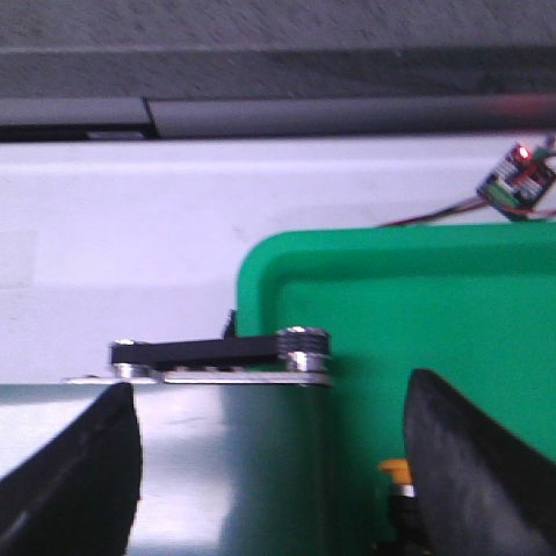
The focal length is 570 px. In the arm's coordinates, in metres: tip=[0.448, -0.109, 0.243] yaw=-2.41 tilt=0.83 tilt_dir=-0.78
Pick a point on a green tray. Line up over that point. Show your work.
Green tray: at (455, 312)
Where the gripper would land: (301, 492)
Gap right in the picture ≈ 0.099 m
Gap up in the picture ≈ 0.106 m
Picture right, in the arm's axes = (cos(yaw), sin(yaw)) = (cos(-2.41), sin(-2.41)) = (-0.744, -0.668)
Picture up, in the arm's axes = (-sin(yaw), cos(yaw)) = (0.668, -0.744)
Move = gap right × picture right + gap up × picture up = 0.099 × (-0.744, -0.668) + 0.106 × (0.668, -0.744) = (-0.003, -0.145) m
Goal = tip + move = (0.448, -0.109) + (-0.003, -0.145) = (0.445, -0.254) m
Length of the move = √((-0.003)² + (-0.145)²) = 0.145 m
Already lined up (within 0.02 m)? 0.145 ≥ 0.02, so no
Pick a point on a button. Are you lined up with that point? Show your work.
Button: at (396, 473)
Where the gripper would land: (301, 492)
Gap right in the picture ≈ 0.048 m
Gap up in the picture ≈ 0.012 m
Picture right, in the arm's axes = (cos(yaw), sin(yaw)) = (cos(-2.41), sin(-2.41)) = (-0.744, -0.668)
Picture up, in the arm's axes = (-sin(yaw), cos(yaw)) = (0.668, -0.744)
Move = gap right × picture right + gap up × picture up = 0.048 × (-0.744, -0.668) + 0.012 × (0.668, -0.744) = (-0.028, -0.041) m
Goal = tip + move = (0.448, -0.109) + (-0.028, -0.041) = (0.420, -0.150) m
Length of the move = √((-0.028)² + (-0.041)²) = 0.050 m
Lined up (within 0.02 m)? 0.050 ≥ 0.02, so no
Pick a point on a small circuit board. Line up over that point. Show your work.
Small circuit board: at (519, 179)
Where the gripper would land: (301, 492)
Gap right in the picture ≈ 0.154 m
Gap up in the picture ≈ 0.195 m
Picture right, in the arm's axes = (cos(yaw), sin(yaw)) = (cos(-2.41), sin(-2.41)) = (-0.744, -0.668)
Picture up, in the arm's axes = (-sin(yaw), cos(yaw)) = (0.668, -0.744)
Move = gap right × picture right + gap up × picture up = 0.154 × (-0.744, -0.668) + 0.195 × (0.668, -0.744) = (0.016, -0.248) m
Goal = tip + move = (0.448, -0.109) + (0.016, -0.248) = (0.464, -0.357) m
Length of the move = √(0.016² + (-0.248)²) = 0.249 m
Already lined up (within 0.02 m)? 0.249 ≥ 0.02, so no
